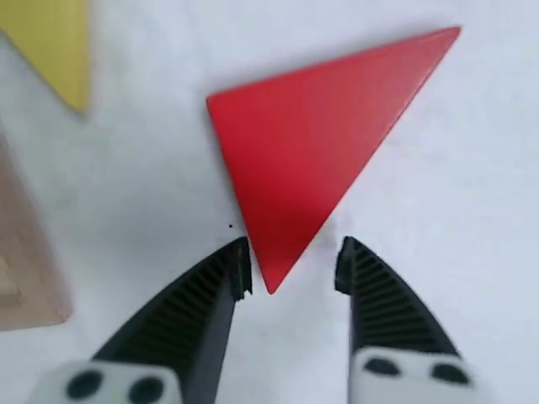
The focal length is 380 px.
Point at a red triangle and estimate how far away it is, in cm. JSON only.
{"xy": [300, 132], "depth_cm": 10.9}
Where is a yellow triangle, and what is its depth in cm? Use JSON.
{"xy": [47, 29], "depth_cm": 10.0}
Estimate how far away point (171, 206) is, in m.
0.125
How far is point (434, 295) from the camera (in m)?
0.135
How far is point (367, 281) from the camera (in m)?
0.104
